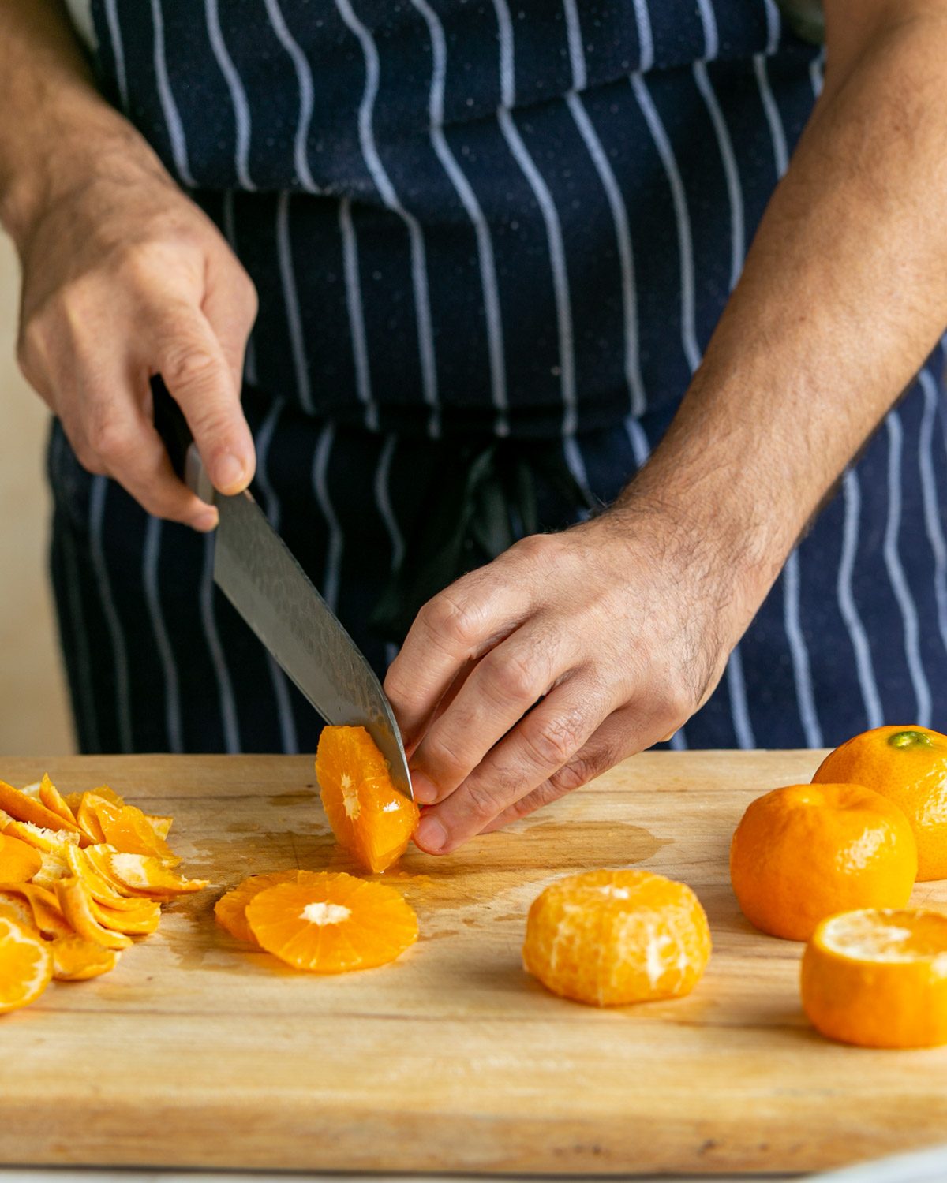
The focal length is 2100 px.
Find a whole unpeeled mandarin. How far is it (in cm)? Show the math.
Location: (821, 856)
Edges: (731, 877), (913, 834)
Apparent size = √((913 - 731)² + (877 - 834)²) = 187 px
True size ≈ 6.2 cm
Distance from the camera = focal length · true size / apparent size = 2100 · 6.2 / 187 = 69.6 cm
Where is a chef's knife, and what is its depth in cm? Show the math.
Location: (283, 602)
Edges: (151, 382), (411, 794)
Apparent size = √((411 - 151)² + (794 - 382)²) = 487 px
True size ≈ 18.9 cm
Distance from the camera = focal length · true size / apparent size = 2100 · 18.9 / 487 = 81.5 cm
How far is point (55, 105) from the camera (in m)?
0.933
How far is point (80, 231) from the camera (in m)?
0.886
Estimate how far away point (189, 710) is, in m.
1.026
